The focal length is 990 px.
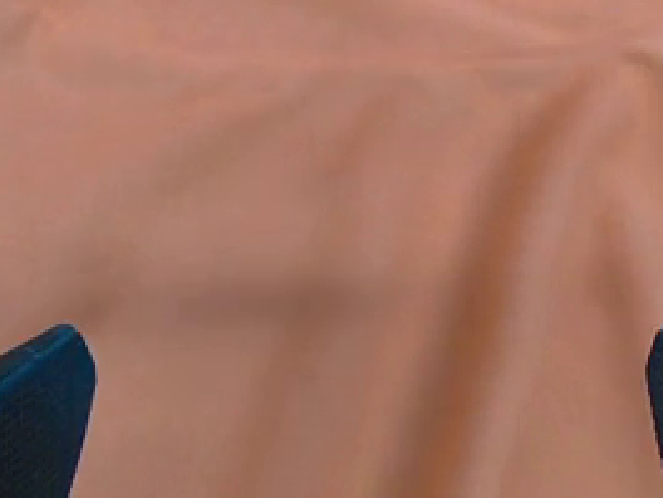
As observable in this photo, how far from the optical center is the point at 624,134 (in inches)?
9.37

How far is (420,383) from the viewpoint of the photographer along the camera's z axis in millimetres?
238

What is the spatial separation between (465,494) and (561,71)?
4.17 inches

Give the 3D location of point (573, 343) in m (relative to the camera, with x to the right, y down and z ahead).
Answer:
(0.060, 0.023, 0.241)

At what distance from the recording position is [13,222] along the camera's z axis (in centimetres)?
22.7

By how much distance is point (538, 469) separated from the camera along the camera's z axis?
0.242 metres

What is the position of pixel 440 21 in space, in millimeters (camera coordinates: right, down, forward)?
(26, -54, 232)

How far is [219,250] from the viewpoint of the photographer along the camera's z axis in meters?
0.231

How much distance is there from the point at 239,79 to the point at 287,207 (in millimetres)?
32

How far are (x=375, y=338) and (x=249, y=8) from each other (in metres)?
0.083

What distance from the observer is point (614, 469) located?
0.244 meters

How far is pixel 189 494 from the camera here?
0.235 m

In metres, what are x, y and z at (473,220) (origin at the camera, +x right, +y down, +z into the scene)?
(0.035, -0.007, 0.236)

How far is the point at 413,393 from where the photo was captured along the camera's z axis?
23.8 cm

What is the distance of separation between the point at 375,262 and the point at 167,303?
4.9 centimetres

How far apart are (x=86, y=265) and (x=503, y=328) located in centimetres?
9.9

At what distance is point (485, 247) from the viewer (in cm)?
23.7

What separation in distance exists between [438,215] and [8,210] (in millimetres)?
98
